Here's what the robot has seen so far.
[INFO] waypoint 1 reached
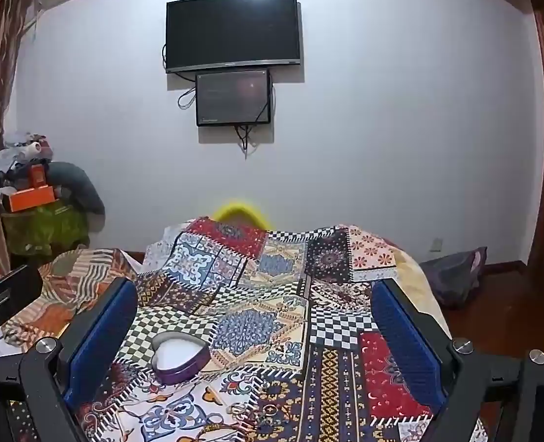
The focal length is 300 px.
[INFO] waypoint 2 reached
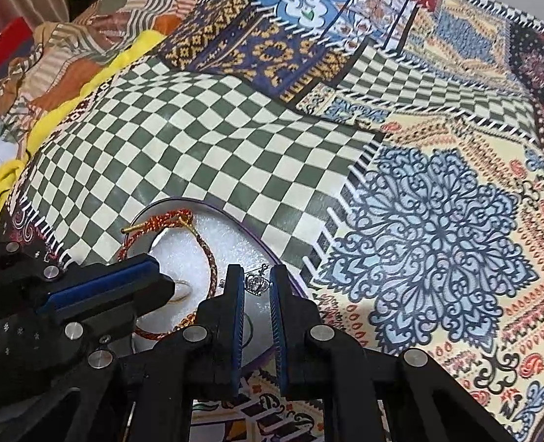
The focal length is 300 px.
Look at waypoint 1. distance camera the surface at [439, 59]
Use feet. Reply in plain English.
Estimated at 4.5 ft.
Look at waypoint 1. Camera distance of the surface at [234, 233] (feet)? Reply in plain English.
3.4 ft or so.
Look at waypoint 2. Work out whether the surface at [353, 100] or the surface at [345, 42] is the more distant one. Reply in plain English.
The farther one is the surface at [345, 42].
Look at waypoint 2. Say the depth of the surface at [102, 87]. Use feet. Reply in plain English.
0.9 ft or so.
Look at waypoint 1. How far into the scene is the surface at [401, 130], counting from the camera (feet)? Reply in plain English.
5.0 ft, roughly.
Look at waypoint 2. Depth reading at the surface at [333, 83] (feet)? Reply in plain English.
It's 0.9 ft away.
